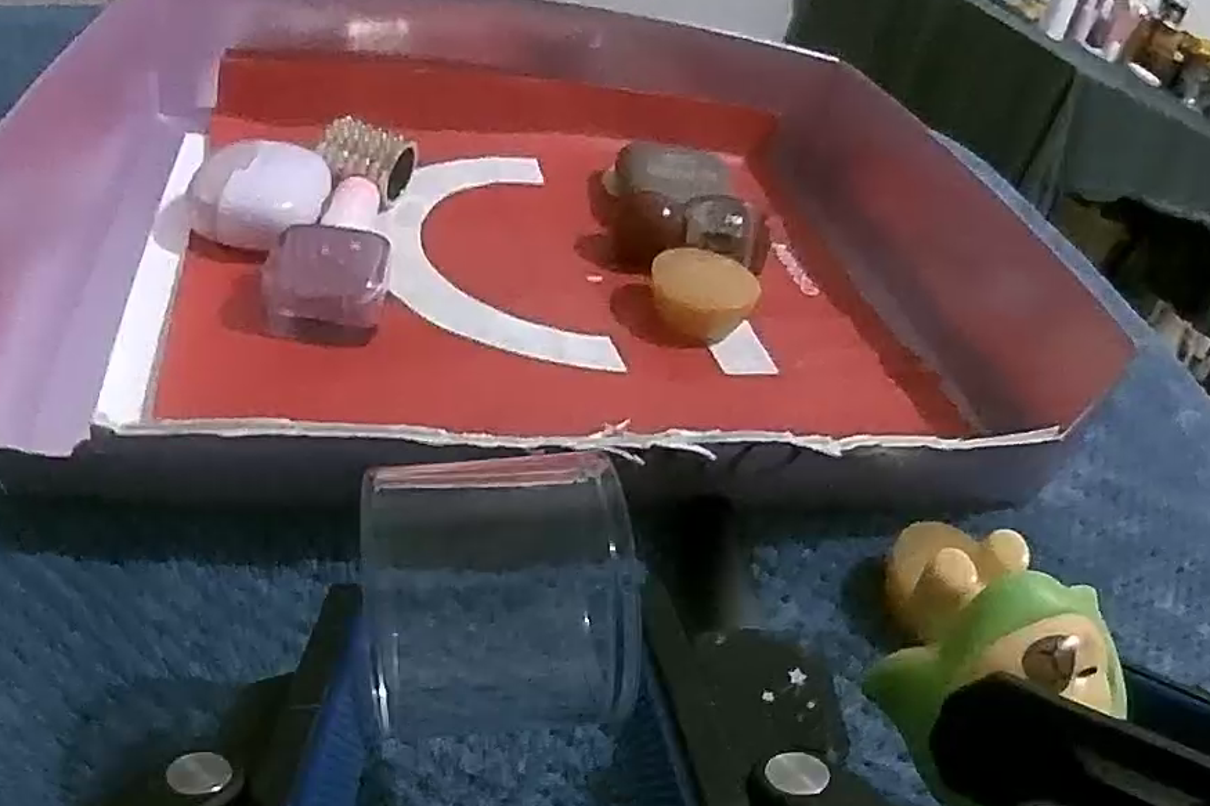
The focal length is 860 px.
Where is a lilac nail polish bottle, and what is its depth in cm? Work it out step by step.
Location: (327, 281)
Endpoints: (270, 256), (388, 261)
Apparent span = √((388 - 270)² + (261 - 256)²) = 118 px
Real span ≈ 3.4 cm
Depth = focal length × real span / apparent span = 860 × 3.4 / 118 = 24.8 cm
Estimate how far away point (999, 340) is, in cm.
26.7
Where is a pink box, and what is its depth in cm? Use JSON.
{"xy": [50, 256], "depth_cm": 21.3}
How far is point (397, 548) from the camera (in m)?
0.12
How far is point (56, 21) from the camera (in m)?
0.41
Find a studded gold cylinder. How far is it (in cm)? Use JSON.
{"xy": [357, 150], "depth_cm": 29.1}
